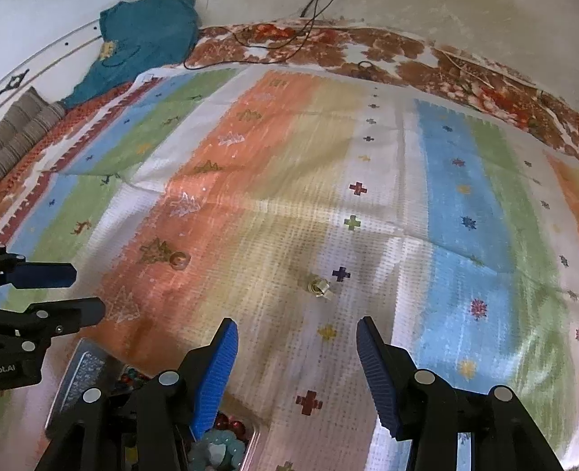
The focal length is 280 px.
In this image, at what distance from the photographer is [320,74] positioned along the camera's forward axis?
1.747 feet

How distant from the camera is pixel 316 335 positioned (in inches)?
8.40

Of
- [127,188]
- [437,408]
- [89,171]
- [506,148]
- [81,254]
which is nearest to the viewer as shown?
[437,408]

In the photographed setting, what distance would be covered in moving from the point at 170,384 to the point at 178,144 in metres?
0.384

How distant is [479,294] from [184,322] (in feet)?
0.926

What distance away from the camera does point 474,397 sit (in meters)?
0.062

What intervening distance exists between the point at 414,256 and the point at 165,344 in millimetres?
244

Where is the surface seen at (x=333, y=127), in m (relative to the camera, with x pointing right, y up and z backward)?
(0.065, 0.163, -0.392)

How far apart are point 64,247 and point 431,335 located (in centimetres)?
43.1

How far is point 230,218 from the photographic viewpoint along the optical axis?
293mm

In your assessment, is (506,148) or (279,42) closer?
(506,148)

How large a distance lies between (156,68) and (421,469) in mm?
896

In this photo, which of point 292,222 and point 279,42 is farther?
point 279,42

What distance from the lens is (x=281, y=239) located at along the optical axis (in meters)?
0.272

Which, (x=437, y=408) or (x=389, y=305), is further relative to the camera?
(x=389, y=305)

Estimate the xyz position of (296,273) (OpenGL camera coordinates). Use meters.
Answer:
(0.006, -0.035, -0.250)

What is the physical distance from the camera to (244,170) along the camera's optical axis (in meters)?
0.337

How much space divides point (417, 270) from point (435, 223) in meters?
0.073

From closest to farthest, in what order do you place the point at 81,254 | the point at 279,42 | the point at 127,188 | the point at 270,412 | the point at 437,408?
the point at 437,408, the point at 270,412, the point at 81,254, the point at 127,188, the point at 279,42

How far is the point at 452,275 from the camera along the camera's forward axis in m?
0.235

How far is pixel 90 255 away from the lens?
263mm

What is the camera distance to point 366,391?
0.178 m

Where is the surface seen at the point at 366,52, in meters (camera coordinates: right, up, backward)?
(0.197, 0.491, -0.600)
